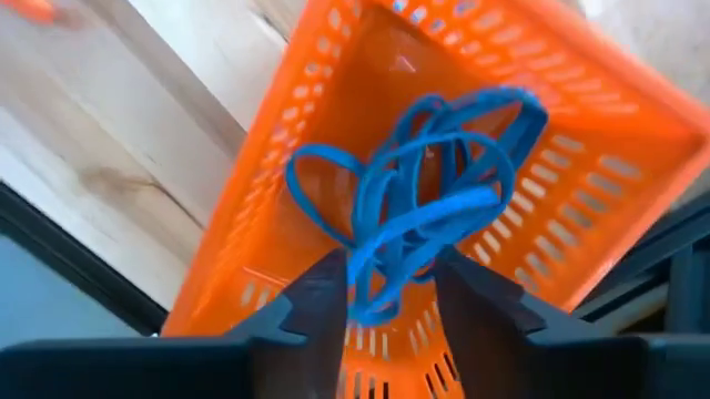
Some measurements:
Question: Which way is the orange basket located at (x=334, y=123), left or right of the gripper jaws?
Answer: left

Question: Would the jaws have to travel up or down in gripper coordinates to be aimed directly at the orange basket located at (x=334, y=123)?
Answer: up

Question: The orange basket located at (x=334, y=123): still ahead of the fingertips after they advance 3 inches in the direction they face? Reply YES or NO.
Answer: NO

